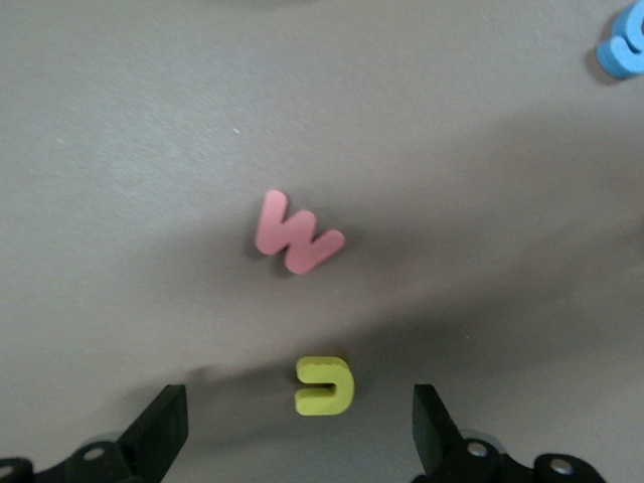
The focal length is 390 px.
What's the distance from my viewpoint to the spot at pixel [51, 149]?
It's 145 mm away.

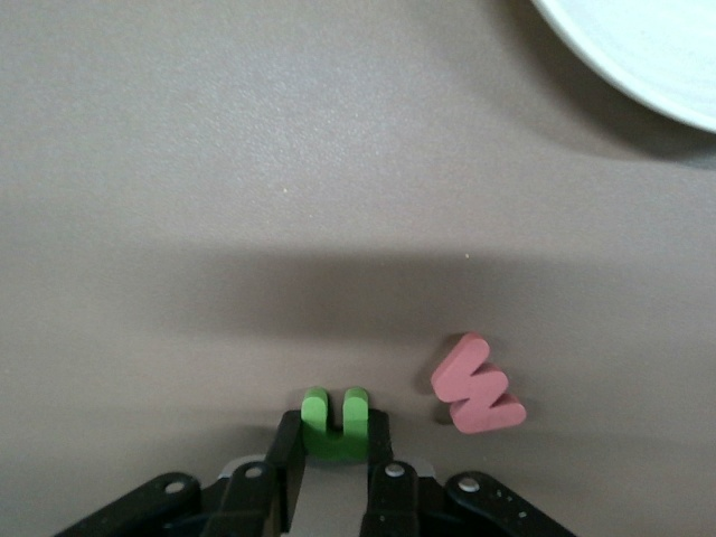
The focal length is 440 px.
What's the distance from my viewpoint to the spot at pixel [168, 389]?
It's 153 mm away.

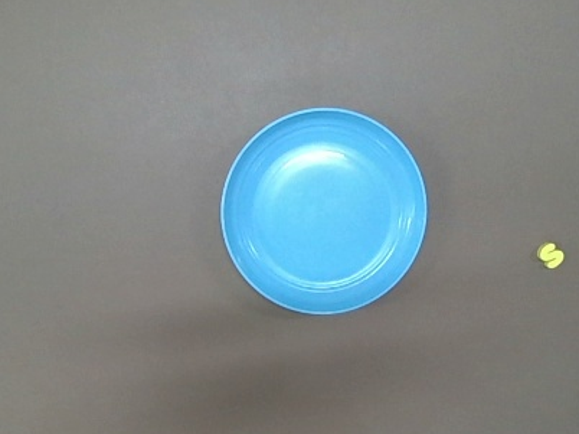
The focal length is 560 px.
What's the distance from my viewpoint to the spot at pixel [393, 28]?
It's 553 mm away.

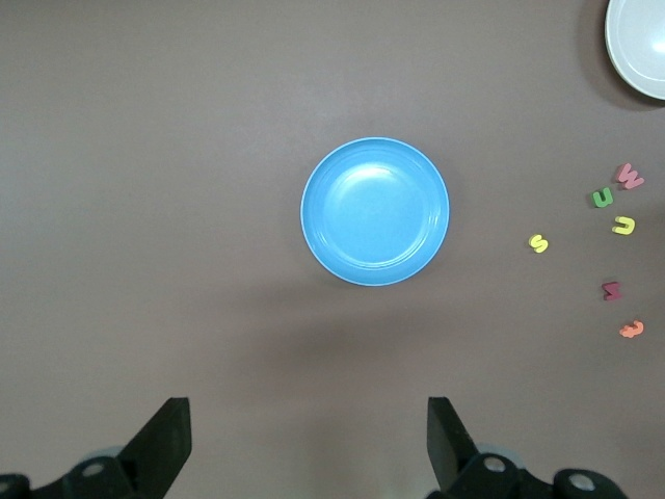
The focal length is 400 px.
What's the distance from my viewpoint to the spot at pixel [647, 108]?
It's 533 mm away.

